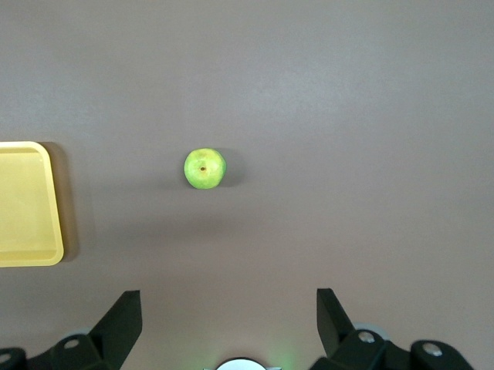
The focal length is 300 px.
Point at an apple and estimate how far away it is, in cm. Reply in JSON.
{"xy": [204, 166], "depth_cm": 55.2}
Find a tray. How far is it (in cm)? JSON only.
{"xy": [29, 223], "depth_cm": 64.1}
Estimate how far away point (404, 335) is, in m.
0.688
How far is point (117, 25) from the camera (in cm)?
57.0
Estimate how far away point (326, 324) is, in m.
0.131
